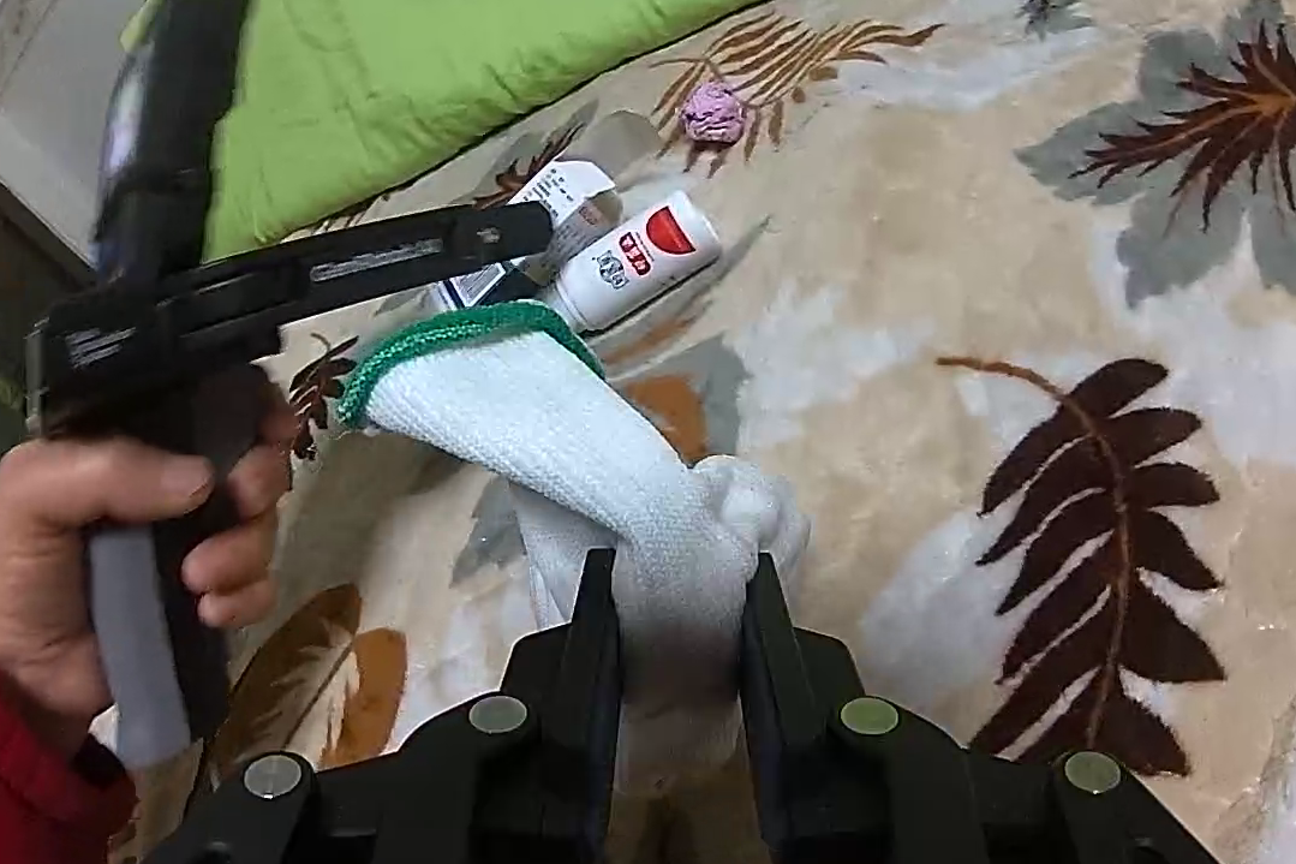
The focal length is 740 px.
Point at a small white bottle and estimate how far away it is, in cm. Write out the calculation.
Position in the image: (667, 242)
Opposite edges: (609, 233), (650, 299)
Size in the image = √((650 − 609)² + (299 − 233)²) = 78 px
Physical size ≈ 2.9 cm
Depth = focal length × physical size / size in the image = 740 × 2.9 / 78 = 27.5 cm
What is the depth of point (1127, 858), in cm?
5.1
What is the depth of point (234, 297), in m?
0.155
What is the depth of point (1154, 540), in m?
0.134
